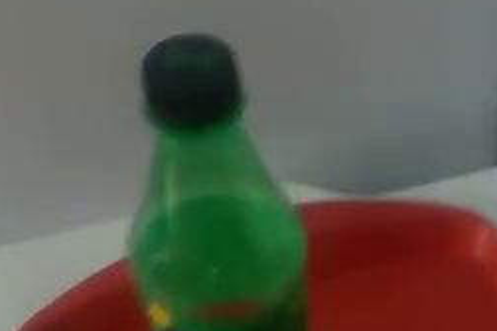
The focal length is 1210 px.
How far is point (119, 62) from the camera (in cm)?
58.2
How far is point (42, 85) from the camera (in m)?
0.58
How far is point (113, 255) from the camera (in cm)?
63.7
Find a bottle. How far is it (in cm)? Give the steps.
Position in the image: (219, 233)
Edges: (140, 294), (305, 280)
Span in pixels = sqrt((305 - 140)^2 + (294 - 280)^2) = 166 px
True span ≈ 5.5 cm
Depth = focal length * true span / span in pixels = 1210 * 5.5 / 166 = 40.1 cm
